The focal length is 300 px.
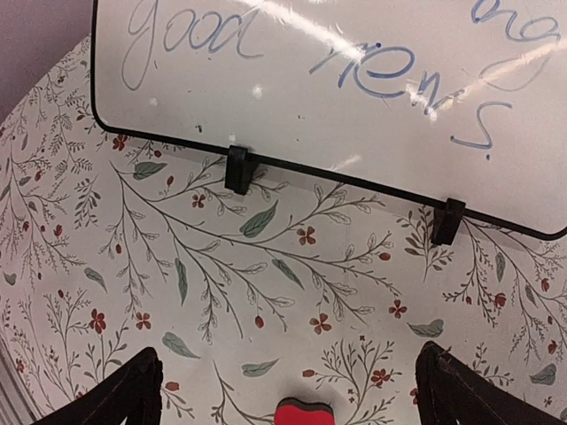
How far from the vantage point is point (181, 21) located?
17.6 centimetres

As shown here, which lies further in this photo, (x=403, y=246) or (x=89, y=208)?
(x=89, y=208)

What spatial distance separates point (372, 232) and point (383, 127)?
76 millimetres

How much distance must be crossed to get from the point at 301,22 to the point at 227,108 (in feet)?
0.25

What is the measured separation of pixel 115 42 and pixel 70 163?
0.437 ft

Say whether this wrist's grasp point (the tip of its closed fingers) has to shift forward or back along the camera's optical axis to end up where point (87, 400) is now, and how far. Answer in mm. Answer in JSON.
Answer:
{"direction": "back", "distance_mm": 38}

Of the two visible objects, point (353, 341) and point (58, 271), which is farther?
point (58, 271)

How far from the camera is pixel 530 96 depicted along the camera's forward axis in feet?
0.44

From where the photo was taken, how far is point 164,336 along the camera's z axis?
0.650 ft

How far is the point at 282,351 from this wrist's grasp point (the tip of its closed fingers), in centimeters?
10.6

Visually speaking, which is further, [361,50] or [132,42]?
[132,42]

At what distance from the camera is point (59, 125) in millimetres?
271

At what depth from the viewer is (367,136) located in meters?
0.18

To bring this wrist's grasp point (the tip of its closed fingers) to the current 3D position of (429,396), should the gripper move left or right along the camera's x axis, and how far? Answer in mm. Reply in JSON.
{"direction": "right", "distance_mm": 45}

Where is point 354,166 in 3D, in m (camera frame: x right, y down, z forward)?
(0.045, -0.029, 0.190)

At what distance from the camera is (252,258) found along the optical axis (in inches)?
8.32

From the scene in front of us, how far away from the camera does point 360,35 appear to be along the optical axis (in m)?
0.15

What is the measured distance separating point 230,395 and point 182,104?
0.695ft

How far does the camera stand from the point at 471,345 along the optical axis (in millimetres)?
179

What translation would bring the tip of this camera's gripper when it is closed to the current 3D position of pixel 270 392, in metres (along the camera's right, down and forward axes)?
(-0.011, 0.072, 0.089)

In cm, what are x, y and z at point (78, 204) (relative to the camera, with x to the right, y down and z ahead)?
(-19.3, -0.6, 23.7)

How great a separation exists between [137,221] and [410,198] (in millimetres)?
207

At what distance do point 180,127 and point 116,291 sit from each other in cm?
14.0

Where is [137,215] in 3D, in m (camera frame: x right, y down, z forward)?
(-0.121, 0.004, 0.228)

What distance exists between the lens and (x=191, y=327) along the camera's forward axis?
199 mm

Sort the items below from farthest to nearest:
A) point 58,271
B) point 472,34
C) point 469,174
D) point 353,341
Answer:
point 58,271 > point 353,341 > point 469,174 > point 472,34

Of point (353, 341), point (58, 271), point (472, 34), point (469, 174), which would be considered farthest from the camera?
point (58, 271)
